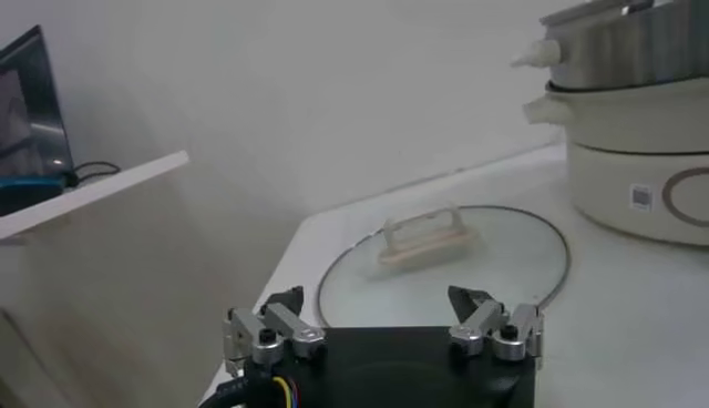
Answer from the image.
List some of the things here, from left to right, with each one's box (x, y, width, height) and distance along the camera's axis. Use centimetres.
white wall shelf: [0, 151, 189, 94]; 33.8 cm
black monitor: [0, 26, 73, 161]; 63.9 cm
glass pot lid: [316, 206, 255, 121]; 43.6 cm
white electric cooker: [514, 0, 195, 246]; 28.6 cm
stainless steel steamer pot: [518, 0, 191, 91]; 29.7 cm

